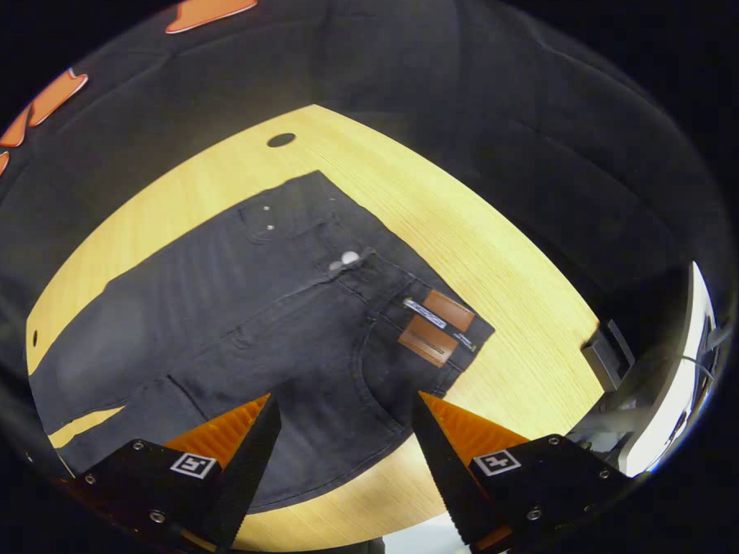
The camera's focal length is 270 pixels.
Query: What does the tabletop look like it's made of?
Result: Light-coloured wood
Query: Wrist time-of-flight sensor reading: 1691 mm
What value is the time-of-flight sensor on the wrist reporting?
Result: The time-of-flight sensor reports 1691 mm.
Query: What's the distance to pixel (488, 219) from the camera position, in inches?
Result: 11.5
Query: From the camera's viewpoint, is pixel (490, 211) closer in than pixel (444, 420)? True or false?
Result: False
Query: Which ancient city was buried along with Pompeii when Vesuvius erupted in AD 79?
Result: Herculaneum was also buried by the eruption of Vesuvius in AD 79.
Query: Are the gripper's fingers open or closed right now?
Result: The gripper is open, with a clear gap between its two fingers.
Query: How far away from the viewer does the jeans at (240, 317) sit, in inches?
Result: 9.0
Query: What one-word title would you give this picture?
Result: Jeans
